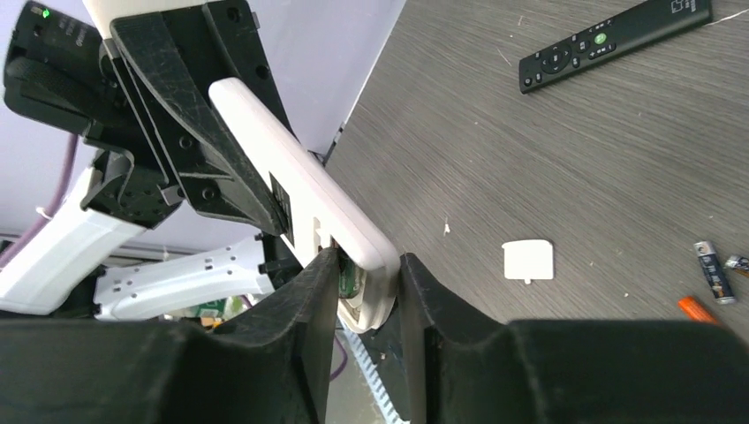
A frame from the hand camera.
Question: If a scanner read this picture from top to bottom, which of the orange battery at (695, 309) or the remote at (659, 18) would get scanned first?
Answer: the remote

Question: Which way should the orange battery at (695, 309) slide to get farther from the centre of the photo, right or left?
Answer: right

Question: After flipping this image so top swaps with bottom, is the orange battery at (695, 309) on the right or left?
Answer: right

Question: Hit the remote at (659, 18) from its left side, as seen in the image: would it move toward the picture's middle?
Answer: no

